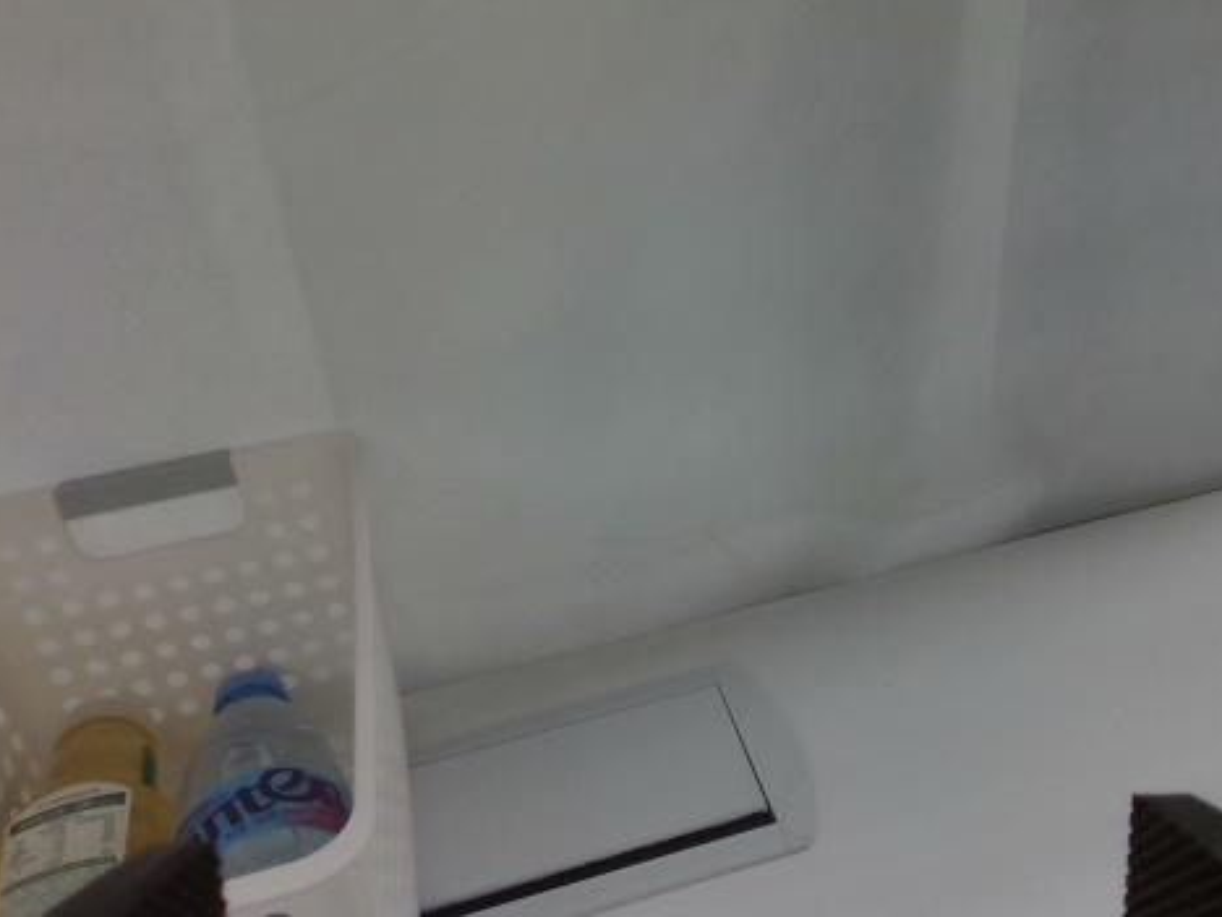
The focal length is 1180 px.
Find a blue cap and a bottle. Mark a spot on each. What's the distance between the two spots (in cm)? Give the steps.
Blue cap: pixel (251, 683), depth ~ 49.8 cm
Bottle: pixel (265, 790), depth ~ 41.9 cm
Gap across the image ~ 4.4 cm
Depth gap = 49.8 - 41.9 = 7.9 cm
Distance = sqrt(gap across the image**2 + depth gap**2) = sqrt(4.4**2 + 7.9**2) = 9.0 cm
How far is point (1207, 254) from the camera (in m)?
0.567
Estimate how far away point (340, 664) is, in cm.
52.2
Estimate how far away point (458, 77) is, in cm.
43.5
